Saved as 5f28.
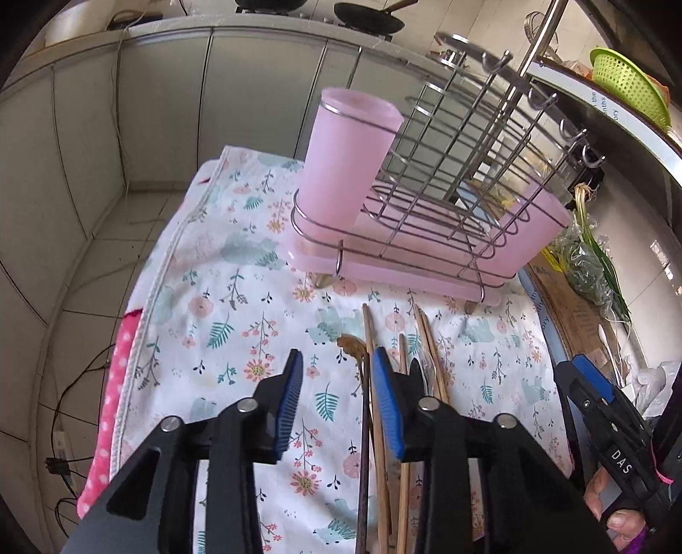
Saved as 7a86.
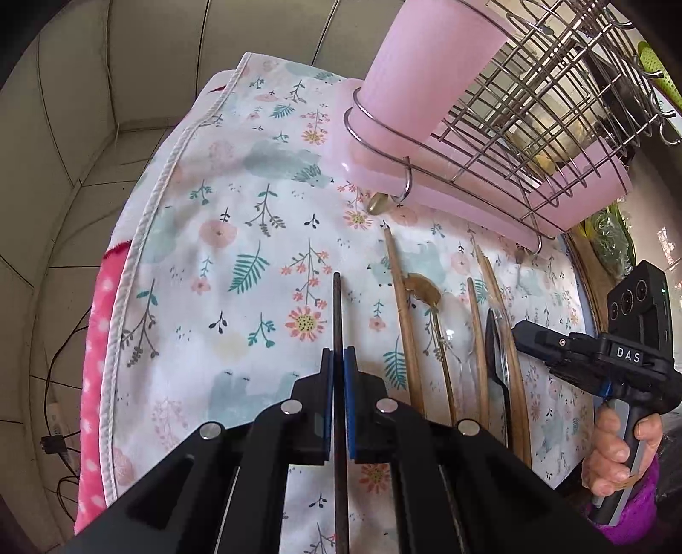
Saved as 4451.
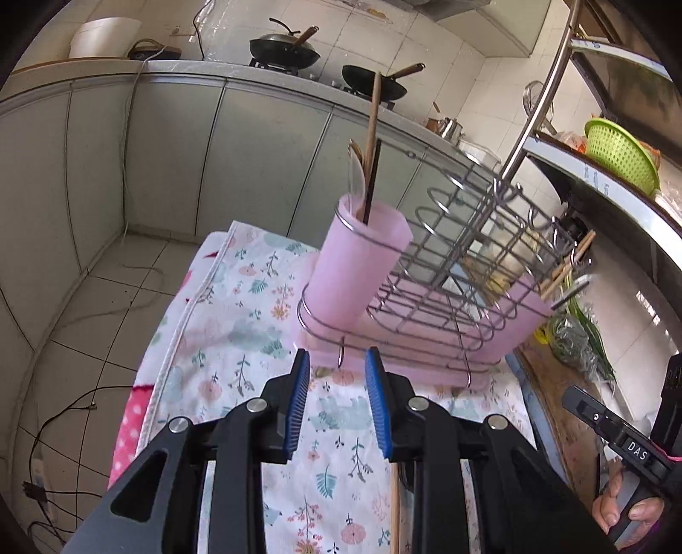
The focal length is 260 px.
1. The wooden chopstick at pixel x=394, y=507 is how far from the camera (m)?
0.165
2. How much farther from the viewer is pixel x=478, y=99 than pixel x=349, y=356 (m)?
0.802
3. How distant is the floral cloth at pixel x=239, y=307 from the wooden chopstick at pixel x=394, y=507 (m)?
0.258
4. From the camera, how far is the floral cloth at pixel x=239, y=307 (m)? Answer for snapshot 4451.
0.279
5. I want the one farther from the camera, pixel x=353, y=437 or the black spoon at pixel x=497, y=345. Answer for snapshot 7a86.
black spoon at pixel x=497, y=345
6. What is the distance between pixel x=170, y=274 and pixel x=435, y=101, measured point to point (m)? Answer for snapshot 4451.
1.625
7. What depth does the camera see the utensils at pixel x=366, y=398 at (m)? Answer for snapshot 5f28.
0.197
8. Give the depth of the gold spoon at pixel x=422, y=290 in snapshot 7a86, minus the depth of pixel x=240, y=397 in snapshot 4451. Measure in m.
-0.038
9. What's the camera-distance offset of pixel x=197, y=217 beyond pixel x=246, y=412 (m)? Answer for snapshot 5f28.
0.171
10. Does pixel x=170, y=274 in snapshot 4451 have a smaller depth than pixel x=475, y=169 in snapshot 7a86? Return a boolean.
false
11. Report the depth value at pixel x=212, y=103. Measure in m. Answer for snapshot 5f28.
0.671
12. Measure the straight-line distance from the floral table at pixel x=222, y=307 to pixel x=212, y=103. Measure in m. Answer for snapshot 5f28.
0.885
